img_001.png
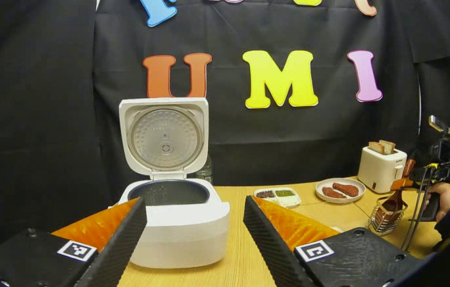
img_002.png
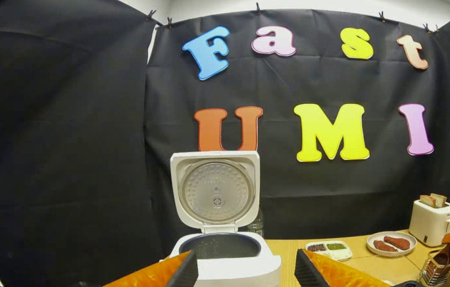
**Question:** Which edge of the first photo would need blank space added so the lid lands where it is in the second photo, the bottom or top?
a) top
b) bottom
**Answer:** a

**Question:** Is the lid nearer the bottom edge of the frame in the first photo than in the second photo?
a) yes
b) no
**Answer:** b

